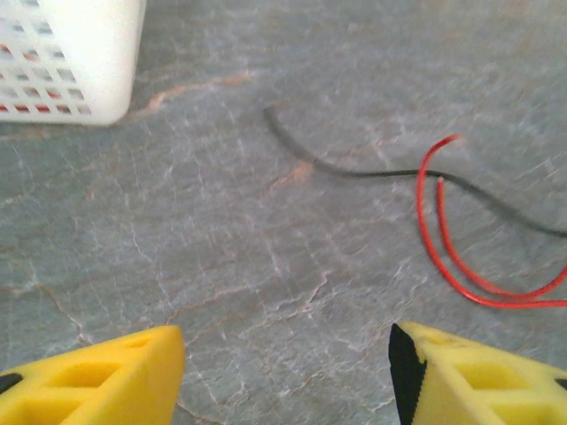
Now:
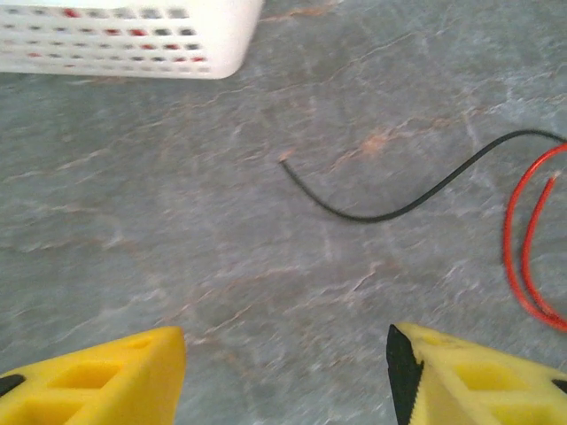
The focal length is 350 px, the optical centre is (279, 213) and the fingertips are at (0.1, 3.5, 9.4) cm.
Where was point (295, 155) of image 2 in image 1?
[230, 185]
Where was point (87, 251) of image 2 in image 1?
out of view
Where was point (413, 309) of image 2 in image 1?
[374, 310]
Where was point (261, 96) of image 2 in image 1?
[192, 141]
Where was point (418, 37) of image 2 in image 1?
[321, 95]
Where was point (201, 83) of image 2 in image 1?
[130, 133]
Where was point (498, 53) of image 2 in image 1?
[385, 103]
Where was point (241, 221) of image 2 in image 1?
[181, 249]
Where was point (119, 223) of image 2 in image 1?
[33, 267]
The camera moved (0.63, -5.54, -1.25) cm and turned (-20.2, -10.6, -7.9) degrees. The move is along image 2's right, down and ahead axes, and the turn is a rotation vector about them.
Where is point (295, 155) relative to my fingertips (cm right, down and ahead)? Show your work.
Match in image 1: (230, 185)
Lens distortion: small
Without the rotation = (230, 185) rotated by (20.2, 10.6, 7.9) degrees = (308, 50)
Disparity in y = 50 - 155 = -105 px
Pixels from centre = 50 - 213 = -163 px
Depth = (focal length * move down - pixels from centre * move ahead) / disparity = (350 * (-5.54) - (-163) * (-1.25)) / (-105) = (-1939 - 203.75) / (-105) = -2142.75 / (-105) = 20.4 cm
Right of the camera = (x - centre x) * depth / focal length = (295 - 279) * 20.4 / 350 = 0.9 cm
Down from the camera = (y - centre y) * depth / focal length = (155 - 213) * 20.4 / 350 = -3.4 cm
From the fingertips = (right, down, depth) - fingertips = (0.9, -3.4, 20.4) - (0.1, 3.5, 9.4) = (0.8, -6.9, 11.0) cm
Would the fingertips close on that exact spot? no
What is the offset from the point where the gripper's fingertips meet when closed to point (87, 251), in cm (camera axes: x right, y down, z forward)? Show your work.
Match in image 1: out of view, so can't triangulate
Depth: about 18.7 cm
Right of the camera = (x - centre x) * depth / focal length = (87 - 279) * 18.7 / 350 = -10.3 cm
Down from the camera = (y - centre y) * depth / focal length = (251 - 213) * 18.7 / 350 = 2.0 cm
From the fingertips = (right, down, depth) - fingertips = (-10.3, 2.0, 18.7) - (0.1, 3.5, 9.4) = (-10.4, -1.5, 9.3) cm
Would the fingertips close on that exact spot? no
